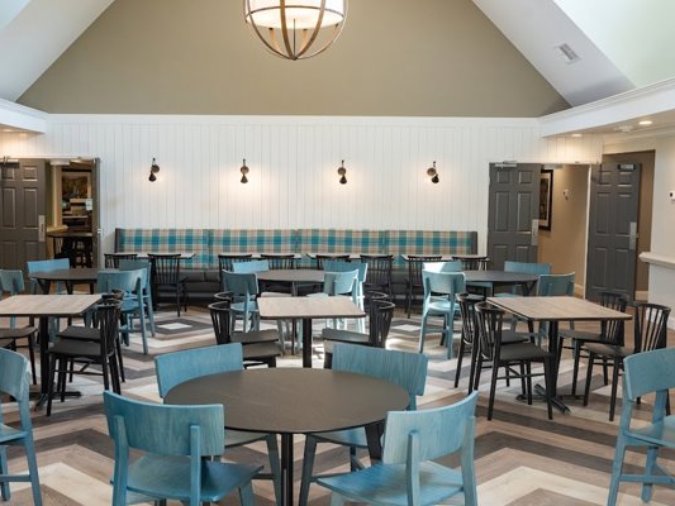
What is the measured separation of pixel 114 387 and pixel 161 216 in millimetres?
5587

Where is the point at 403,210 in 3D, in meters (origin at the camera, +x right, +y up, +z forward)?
(0.95, 0.62, 10.87)

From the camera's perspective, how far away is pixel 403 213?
10878mm

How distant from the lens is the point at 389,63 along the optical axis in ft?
35.1

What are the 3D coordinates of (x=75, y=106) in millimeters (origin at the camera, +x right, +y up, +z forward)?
(-3760, 2099, 10401)

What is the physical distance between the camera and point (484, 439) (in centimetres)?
483

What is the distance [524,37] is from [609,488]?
7552 mm

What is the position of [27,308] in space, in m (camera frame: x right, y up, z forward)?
(-2.22, -0.39, 5.17)

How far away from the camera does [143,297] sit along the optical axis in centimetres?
759

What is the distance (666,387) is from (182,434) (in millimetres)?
2263

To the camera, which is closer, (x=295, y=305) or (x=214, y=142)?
(x=295, y=305)

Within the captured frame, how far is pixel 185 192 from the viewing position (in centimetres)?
1065

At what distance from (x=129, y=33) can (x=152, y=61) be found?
1.65 ft

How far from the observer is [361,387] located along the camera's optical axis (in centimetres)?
317

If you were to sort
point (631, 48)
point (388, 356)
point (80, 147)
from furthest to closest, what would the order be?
point (80, 147) > point (631, 48) > point (388, 356)

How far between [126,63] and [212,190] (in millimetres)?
2173

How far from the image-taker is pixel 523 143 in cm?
1089

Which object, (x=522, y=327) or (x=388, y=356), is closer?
(x=388, y=356)

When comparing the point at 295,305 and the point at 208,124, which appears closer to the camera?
the point at 295,305

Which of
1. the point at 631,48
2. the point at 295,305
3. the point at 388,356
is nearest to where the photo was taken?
the point at 388,356

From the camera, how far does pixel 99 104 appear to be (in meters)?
10.4

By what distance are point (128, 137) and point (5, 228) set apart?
2.17 metres

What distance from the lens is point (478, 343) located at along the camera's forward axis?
5.59 m
